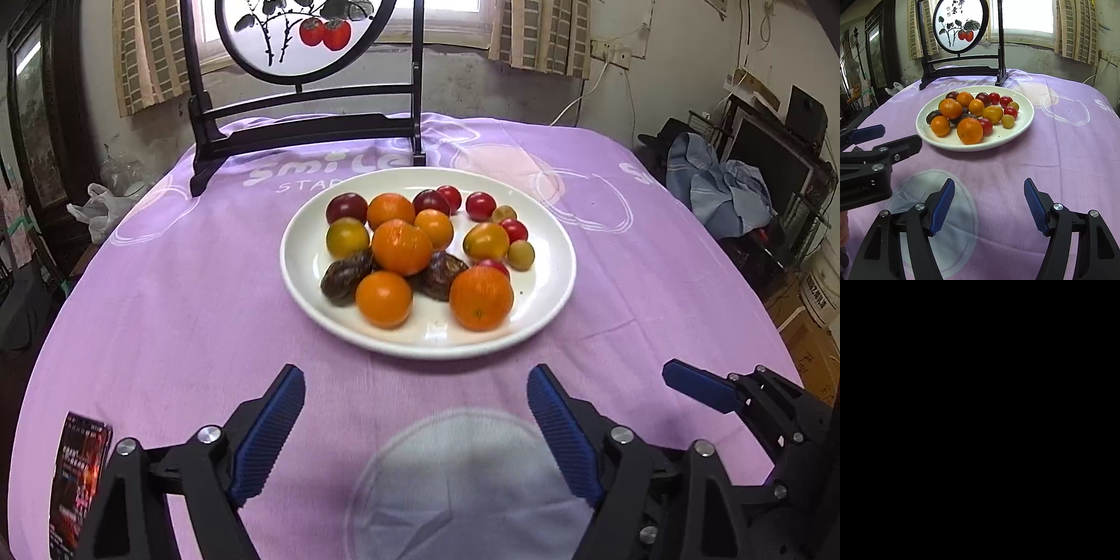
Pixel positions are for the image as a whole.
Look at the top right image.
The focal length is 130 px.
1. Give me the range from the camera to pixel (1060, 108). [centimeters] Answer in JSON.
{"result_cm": 29.7}
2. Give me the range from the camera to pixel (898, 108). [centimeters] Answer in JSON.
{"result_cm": 39.6}
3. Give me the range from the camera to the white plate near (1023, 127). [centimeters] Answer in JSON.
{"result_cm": 20.7}
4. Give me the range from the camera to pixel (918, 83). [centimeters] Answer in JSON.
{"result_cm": 55.5}
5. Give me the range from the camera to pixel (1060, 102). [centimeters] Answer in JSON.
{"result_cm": 31.3}
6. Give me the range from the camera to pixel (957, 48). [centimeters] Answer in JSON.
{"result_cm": 41.9}
